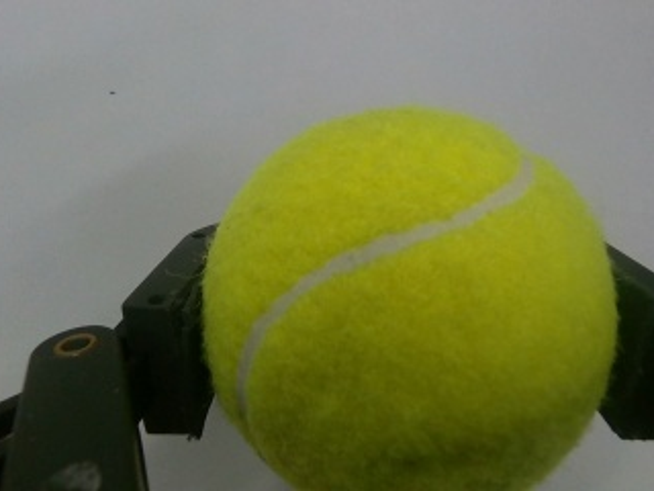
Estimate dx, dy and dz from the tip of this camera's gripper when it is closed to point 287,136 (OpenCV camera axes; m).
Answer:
(-0.027, -0.040, 0.042)

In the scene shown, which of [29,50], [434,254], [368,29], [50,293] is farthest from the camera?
[368,29]

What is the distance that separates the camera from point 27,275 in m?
0.129

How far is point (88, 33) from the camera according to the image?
15.4cm

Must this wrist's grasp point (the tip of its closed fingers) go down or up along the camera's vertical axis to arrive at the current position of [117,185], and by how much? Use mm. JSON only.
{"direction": "up", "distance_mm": 21}

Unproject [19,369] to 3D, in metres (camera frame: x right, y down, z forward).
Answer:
(-0.083, 0.033, 0.121)

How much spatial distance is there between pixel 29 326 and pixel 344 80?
0.128m

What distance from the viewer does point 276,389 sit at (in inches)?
2.42

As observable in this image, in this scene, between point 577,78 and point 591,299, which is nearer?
point 591,299

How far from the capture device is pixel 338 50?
167 mm

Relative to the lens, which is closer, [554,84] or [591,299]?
[591,299]

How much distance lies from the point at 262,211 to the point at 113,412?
0.032m

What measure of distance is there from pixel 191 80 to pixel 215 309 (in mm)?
114

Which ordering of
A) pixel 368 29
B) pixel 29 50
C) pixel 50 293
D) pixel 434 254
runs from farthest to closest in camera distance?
pixel 368 29 > pixel 29 50 > pixel 50 293 > pixel 434 254

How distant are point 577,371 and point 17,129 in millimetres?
163

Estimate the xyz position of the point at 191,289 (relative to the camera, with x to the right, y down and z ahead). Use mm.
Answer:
(-24, 8, 79)

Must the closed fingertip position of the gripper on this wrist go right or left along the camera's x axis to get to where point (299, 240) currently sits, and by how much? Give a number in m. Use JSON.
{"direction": "left", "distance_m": 0.017}

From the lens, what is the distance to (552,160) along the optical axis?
0.544ft

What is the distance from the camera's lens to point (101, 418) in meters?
0.056

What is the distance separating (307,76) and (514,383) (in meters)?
0.135

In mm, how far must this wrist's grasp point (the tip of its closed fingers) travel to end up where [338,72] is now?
85

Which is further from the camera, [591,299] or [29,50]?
[29,50]

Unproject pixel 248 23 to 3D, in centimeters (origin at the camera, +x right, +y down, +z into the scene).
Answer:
(-2.9, -8.2, 16.5)

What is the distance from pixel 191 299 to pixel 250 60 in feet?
0.369

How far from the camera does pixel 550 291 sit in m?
0.059

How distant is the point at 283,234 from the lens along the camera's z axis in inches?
2.40

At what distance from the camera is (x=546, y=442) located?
61mm
